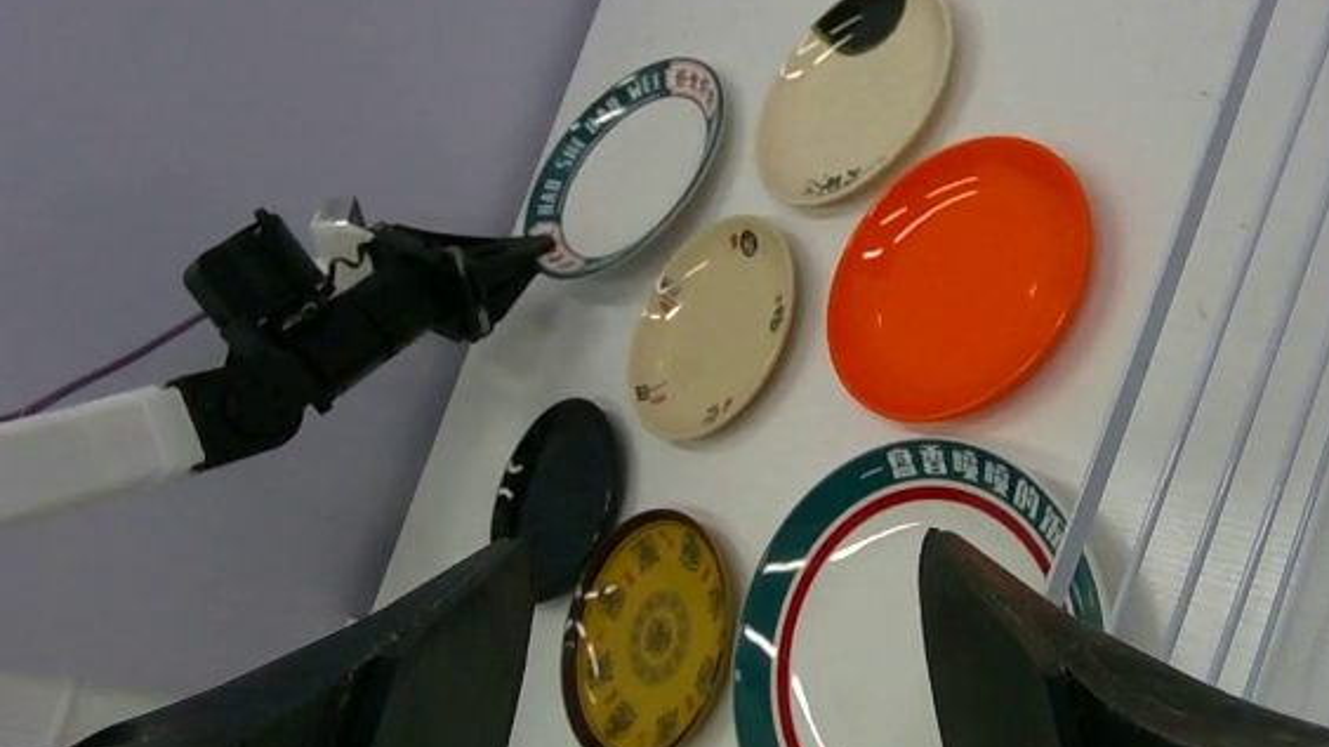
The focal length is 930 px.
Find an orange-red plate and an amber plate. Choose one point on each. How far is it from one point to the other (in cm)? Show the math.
Orange-red plate: pixel (962, 276), depth ≈ 46.5 cm
Amber plate: pixel (649, 632), depth ≈ 55.7 cm
Difference across the image ≈ 25.9 cm
Depth difference = 55.7 - 46.5 = 9.2 cm
Straight-line distance = √(difference across the image² + depth difference²) = √(25.9² + 9.2²) = 27.5 cm
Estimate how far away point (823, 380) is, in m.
0.52
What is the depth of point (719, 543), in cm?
54.2
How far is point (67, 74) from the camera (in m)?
0.68
